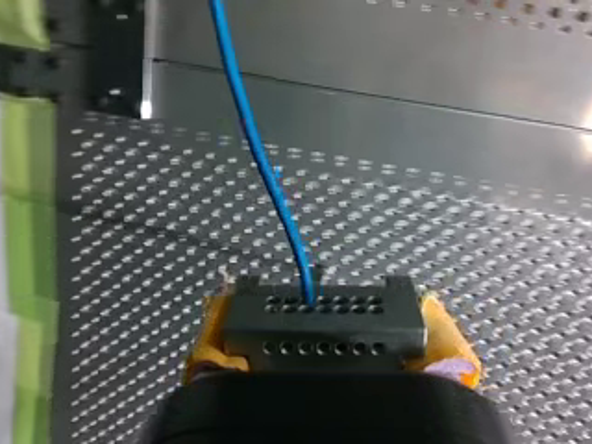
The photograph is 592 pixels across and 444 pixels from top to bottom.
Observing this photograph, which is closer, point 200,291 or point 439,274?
point 439,274

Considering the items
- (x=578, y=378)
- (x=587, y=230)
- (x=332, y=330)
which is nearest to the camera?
(x=332, y=330)

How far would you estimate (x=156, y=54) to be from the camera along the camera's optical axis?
46.7 centimetres

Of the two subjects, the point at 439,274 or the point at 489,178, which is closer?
the point at 489,178

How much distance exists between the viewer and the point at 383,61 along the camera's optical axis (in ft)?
1.438

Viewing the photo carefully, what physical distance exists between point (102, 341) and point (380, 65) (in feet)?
1.211

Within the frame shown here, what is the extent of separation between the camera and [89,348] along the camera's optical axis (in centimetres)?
55.8

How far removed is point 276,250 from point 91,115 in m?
0.197

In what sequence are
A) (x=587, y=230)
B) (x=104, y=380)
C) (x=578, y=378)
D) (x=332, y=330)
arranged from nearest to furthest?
(x=332, y=330)
(x=587, y=230)
(x=578, y=378)
(x=104, y=380)

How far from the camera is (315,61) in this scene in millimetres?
447

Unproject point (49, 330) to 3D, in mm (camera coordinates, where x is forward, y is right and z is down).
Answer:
(560, -244, 107)

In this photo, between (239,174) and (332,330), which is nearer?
(332,330)

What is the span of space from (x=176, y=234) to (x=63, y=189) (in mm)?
110

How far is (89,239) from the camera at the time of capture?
1.721 ft

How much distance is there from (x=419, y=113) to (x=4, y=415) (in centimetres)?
52.8

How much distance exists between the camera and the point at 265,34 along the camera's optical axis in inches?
17.62

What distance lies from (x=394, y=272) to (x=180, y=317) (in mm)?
207

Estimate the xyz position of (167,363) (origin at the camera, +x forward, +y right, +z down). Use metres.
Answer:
(0.548, -0.126, 0.139)

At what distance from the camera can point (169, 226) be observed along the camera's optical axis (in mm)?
507

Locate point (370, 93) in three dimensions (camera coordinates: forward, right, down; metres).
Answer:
(0.446, 0.060, -0.103)

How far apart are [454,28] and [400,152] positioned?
0.330ft

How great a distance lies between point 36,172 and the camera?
1.689ft

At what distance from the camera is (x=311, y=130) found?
462 millimetres
